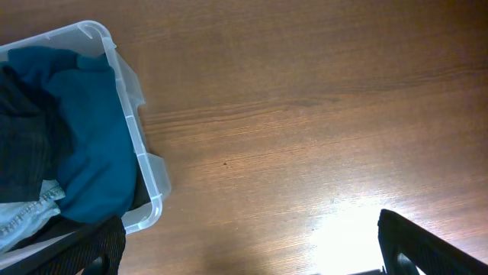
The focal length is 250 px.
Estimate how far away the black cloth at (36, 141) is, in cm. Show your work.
Actual span ≈ 14.1 cm
Opposite edges: (36, 90), (36, 200)
Span in pixels = 200 - 90 = 110 px
Depth = focal length × actual span / span in pixels = 250 × 14.1 / 110 = 32.0 cm
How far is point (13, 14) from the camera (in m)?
0.460
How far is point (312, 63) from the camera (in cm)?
46.2
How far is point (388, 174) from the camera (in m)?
0.448
